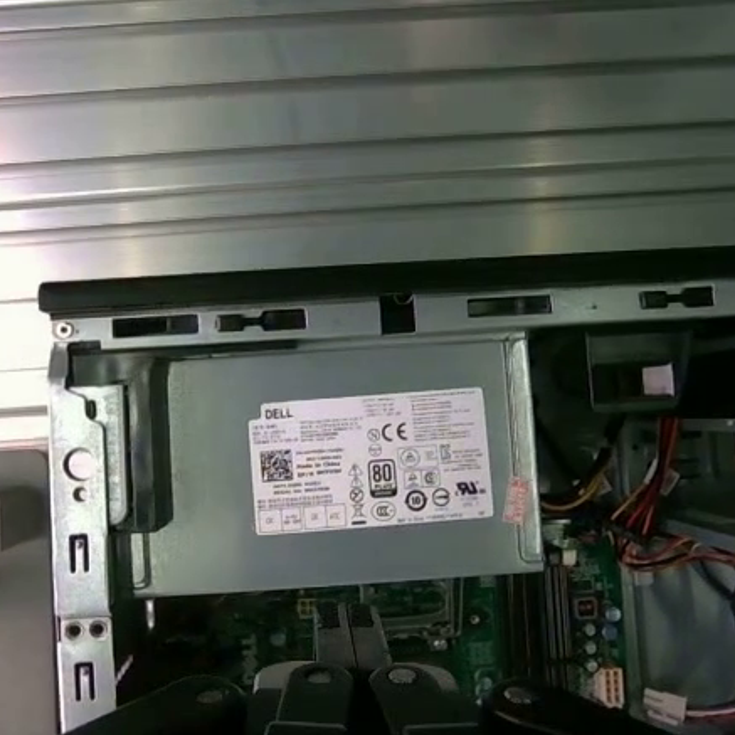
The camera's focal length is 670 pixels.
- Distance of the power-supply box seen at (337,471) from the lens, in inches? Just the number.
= 8.5
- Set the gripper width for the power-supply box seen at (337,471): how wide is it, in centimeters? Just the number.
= 7.6
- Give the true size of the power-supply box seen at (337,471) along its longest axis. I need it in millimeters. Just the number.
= 115
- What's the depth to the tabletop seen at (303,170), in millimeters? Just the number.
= 385
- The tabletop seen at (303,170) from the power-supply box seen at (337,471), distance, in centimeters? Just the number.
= 22.7
